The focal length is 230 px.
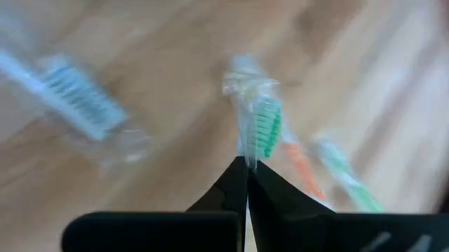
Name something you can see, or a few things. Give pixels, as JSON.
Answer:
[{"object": "green-bristled toothbrush", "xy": [265, 130]}]

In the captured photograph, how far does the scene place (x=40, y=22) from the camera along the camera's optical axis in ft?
0.266

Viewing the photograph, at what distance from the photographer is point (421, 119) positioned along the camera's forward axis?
0.852ft

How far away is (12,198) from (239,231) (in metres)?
0.091

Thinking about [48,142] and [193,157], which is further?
[193,157]

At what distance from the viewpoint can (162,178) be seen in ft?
0.360

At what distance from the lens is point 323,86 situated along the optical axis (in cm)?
16.5

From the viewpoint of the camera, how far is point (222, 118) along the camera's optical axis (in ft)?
0.407

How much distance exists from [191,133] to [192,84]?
0.079 ft

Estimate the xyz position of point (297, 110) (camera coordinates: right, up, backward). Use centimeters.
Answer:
(4.9, 1.1, -15.3)

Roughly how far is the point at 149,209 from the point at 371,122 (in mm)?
198

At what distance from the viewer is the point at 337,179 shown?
184mm

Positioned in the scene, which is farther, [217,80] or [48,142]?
[217,80]

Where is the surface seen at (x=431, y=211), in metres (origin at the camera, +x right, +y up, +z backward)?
(0.281, -0.115, -0.307)

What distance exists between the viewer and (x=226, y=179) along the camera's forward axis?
0.260 ft

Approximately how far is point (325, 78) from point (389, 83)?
0.313ft

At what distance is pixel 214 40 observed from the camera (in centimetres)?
11.7
